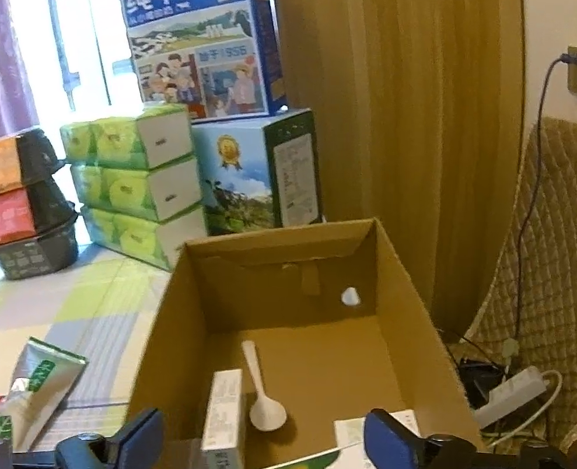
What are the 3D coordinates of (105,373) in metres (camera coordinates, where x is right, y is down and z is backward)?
(-0.223, 0.164, -0.482)

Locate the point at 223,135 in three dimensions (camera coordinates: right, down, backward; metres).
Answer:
(-0.097, -0.153, -0.657)

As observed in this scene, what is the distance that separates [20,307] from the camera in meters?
0.64

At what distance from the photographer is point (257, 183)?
2.161 ft

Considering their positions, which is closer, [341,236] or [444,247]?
[341,236]

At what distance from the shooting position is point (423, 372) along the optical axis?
0.33 meters

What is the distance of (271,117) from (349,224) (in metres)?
0.27

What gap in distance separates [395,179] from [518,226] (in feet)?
0.87

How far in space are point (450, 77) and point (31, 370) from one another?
2.796 feet

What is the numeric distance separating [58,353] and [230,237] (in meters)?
0.27

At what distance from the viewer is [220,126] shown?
0.66 metres

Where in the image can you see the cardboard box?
(405, 317)

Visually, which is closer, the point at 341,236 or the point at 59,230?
the point at 341,236

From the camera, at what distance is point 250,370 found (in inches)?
18.03

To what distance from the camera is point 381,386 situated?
425 millimetres

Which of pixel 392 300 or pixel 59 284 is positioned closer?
pixel 392 300

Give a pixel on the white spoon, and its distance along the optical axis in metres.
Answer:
(265, 404), 0.407 metres

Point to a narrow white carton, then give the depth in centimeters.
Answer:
(224, 422), 32.4 centimeters

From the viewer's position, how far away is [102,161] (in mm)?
661

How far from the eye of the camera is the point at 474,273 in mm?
990
